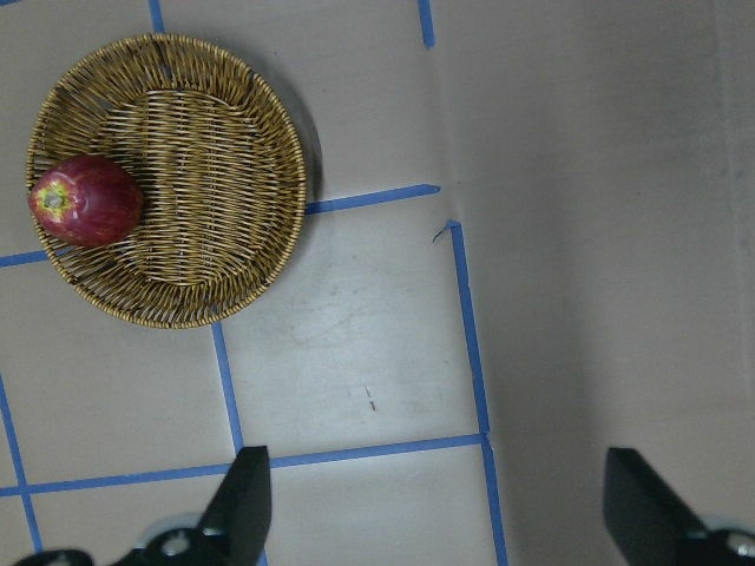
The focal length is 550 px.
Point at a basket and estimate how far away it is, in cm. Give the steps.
Pixel: (202, 177)
Opposite edges: (166, 34), (166, 328)
Apparent size = 328 − 34 = 294 px
True size ≈ 25.0 cm
Depth = focal length × true size ÷ apparent size = 550 × 25.0 ÷ 294 = 46.8 cm
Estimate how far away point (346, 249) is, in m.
0.505
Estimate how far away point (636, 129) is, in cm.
47.1
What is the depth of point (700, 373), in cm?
48.9
